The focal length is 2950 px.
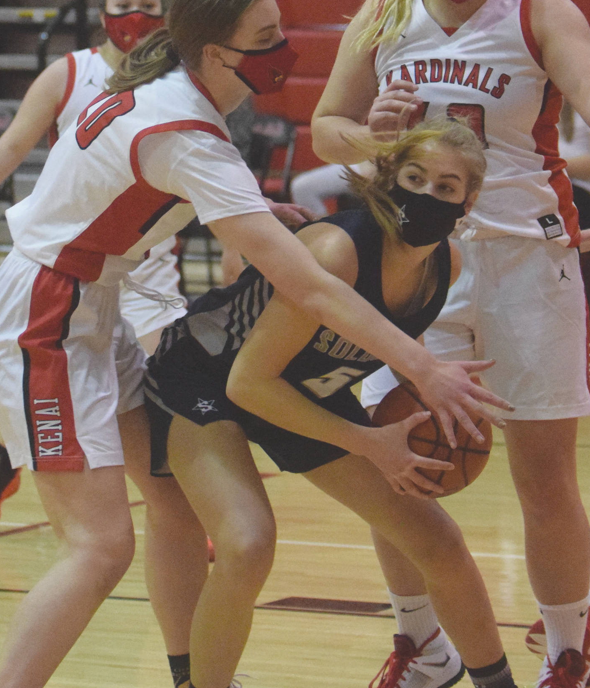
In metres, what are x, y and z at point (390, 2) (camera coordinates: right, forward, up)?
(0.20, 6.29, 0.73)

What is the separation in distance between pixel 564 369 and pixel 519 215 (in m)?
0.33

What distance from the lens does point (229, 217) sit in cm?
515

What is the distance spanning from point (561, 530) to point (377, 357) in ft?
3.76

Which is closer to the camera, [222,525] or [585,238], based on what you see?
[222,525]

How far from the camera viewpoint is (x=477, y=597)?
565 centimetres

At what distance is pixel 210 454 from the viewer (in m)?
5.54

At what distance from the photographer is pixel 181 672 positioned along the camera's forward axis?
601cm

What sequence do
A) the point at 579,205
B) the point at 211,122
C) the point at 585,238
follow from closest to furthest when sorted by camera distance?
the point at 211,122
the point at 585,238
the point at 579,205

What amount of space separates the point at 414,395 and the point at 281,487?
5.85 meters

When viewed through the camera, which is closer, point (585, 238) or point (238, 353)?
point (238, 353)

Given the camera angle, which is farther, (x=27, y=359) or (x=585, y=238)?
(x=585, y=238)

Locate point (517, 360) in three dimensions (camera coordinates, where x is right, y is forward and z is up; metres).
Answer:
(0.45, 6.01, -0.03)

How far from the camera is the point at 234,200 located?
203 inches

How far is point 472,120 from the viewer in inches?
235

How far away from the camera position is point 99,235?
5482 mm

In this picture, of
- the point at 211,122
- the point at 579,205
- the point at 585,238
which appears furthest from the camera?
the point at 579,205

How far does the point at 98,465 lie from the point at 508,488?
239 inches

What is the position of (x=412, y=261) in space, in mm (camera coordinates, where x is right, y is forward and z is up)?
(219, 5505, 155)

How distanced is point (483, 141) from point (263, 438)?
0.79 meters

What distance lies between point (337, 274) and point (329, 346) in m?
0.18

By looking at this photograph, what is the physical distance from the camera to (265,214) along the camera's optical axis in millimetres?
5176

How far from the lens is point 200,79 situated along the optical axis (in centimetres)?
555
